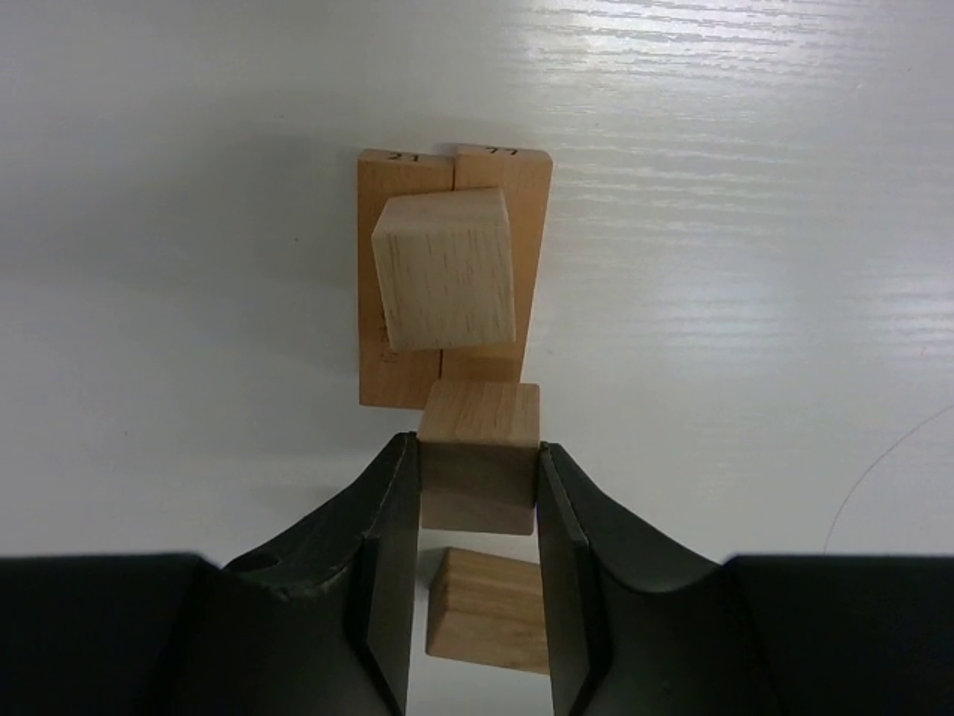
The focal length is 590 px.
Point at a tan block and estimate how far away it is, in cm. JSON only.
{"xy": [485, 607], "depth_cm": 21.6}
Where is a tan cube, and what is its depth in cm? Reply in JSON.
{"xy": [479, 433], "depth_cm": 13.4}
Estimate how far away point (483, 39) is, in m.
0.144
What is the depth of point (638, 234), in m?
0.171
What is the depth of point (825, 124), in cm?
15.6
